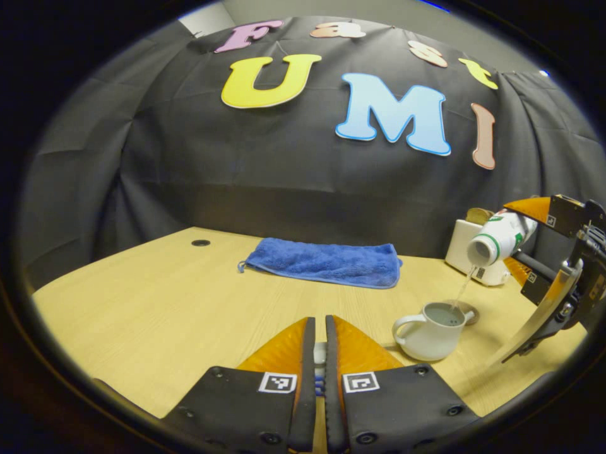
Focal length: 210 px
Question: Estimate the depth separation of the spot at (168, 139) relative to the spot at (213, 263). I need it in centimeters.
Answer: 14.8

Question: Report the depth difference of the spot at (414, 104) with respect to the spot at (397, 354). I need it in centimeters.
Answer: 30.6

Question: If you measured from the camera, would the spot at (408, 303) or the spot at (218, 260) be closer?
Answer: spot at (408, 303)

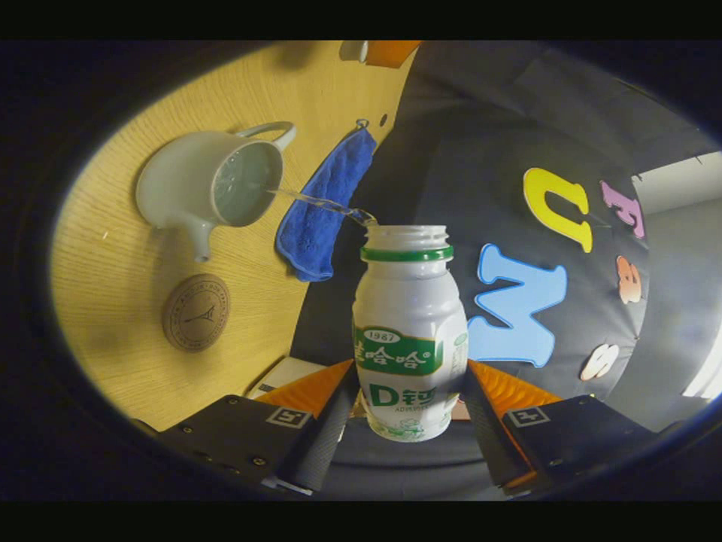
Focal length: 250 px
Question: Estimate the depth separation of the spot at (437, 210) relative to the spot at (327, 327). I need it in centimeters.
Answer: 9.1

Question: Report the depth difference of the spot at (219, 269) with respect to the spot at (350, 372). I need it in centimeters.
Answer: 10.8

Question: If you measured from the camera, would the spot at (256, 335) or the spot at (196, 307) be closer?
Answer: spot at (196, 307)

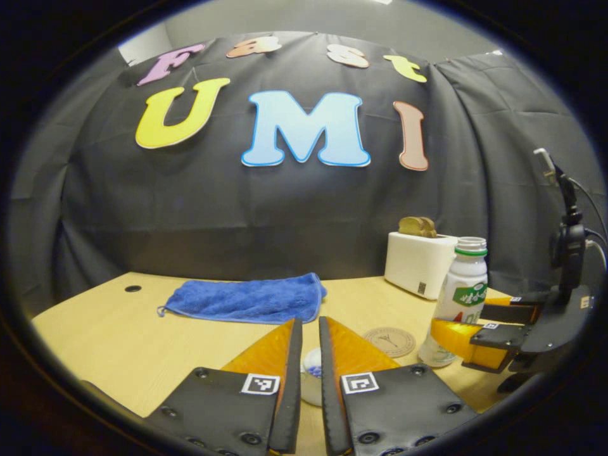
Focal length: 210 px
Question: Report the depth difference of the spot at (234, 114) with respect to the spot at (376, 322). I need it in centimeters.
Answer: 20.0

Question: If you measured from the camera, would the spot at (254, 309) or the spot at (428, 228) be closer?
Answer: spot at (254, 309)

